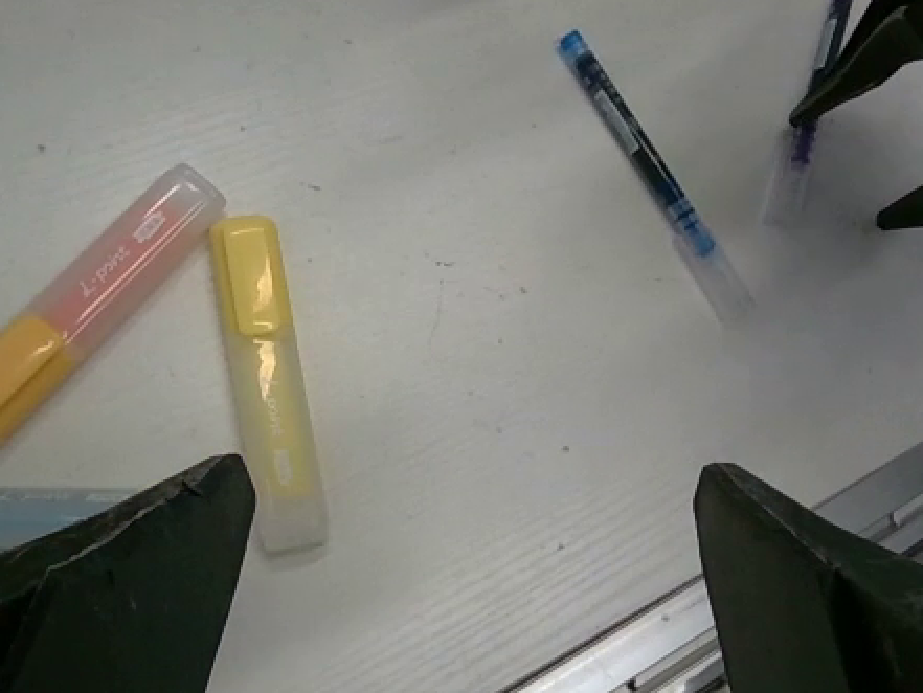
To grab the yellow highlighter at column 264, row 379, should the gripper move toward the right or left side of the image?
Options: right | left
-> left
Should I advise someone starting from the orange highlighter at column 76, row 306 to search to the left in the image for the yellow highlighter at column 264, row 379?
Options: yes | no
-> no
